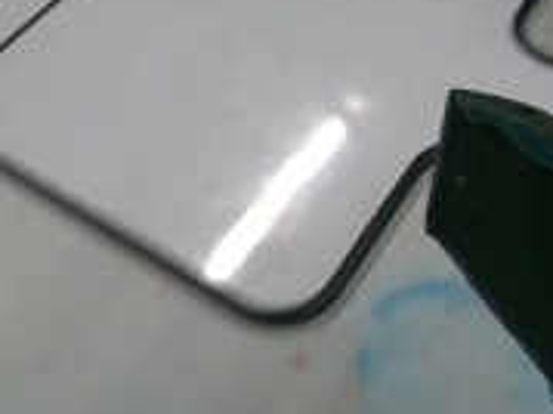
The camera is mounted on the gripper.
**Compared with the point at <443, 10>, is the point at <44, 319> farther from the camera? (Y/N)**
N

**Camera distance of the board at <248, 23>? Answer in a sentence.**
From the lens, the board at <248, 23> is about 24.6 cm away.

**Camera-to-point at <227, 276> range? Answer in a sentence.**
The camera sees the point at <227, 276> at a depth of 18.5 cm.

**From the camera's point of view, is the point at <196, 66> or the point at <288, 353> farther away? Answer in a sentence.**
Of the point at <288, 353> and the point at <196, 66>, the more distant from the viewpoint is the point at <196, 66>.

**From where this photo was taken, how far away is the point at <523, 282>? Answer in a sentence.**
Relative to the camera, the point at <523, 282> sits at a depth of 9.6 cm.

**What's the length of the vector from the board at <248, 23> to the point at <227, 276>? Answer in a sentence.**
The vector from the board at <248, 23> to the point at <227, 276> has a length of 10.6 cm.

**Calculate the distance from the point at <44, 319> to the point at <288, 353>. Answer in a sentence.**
The estimated distance from the point at <288, 353> to the point at <44, 319> is 6.8 cm.

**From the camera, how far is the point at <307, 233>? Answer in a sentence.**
In camera coordinates, the point at <307, 233> has a depth of 19.2 cm.

